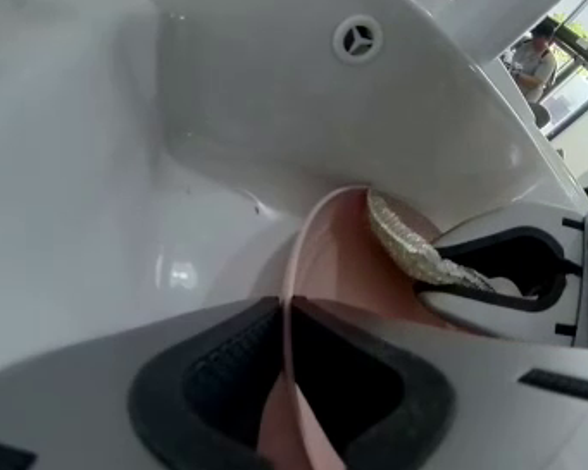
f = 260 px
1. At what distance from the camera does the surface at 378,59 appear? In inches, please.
Around 5 inches.
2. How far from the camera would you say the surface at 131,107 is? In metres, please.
Somewhere near 0.09 metres.
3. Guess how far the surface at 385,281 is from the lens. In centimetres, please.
Roughly 20 centimetres.
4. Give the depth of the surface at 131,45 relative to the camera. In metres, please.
It's about 0.07 metres away.
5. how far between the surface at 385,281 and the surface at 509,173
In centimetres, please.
My estimate is 18 centimetres.
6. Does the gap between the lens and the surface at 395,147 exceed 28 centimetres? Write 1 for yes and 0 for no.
0
